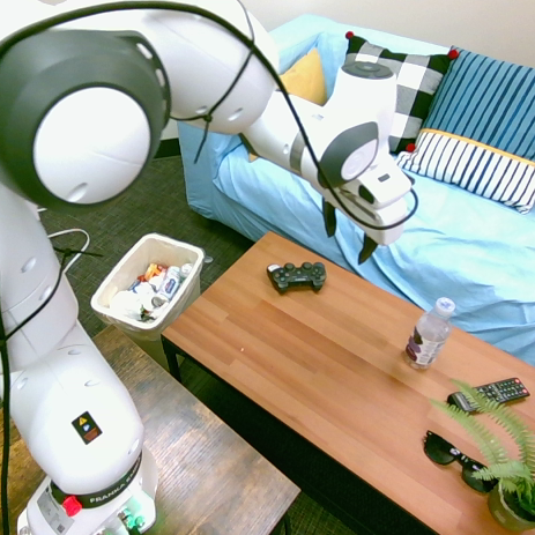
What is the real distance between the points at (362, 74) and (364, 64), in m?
0.035
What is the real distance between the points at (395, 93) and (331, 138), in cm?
12.4
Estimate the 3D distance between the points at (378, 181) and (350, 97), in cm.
14.2
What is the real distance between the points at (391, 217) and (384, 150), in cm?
9.8
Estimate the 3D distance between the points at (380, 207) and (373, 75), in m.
0.187
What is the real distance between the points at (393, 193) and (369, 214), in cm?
6.4
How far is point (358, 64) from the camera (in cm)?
58.8
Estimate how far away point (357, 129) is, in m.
0.560
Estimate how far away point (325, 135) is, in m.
0.555
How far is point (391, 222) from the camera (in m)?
0.668
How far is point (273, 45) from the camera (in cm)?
39.4
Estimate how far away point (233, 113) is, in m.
0.391
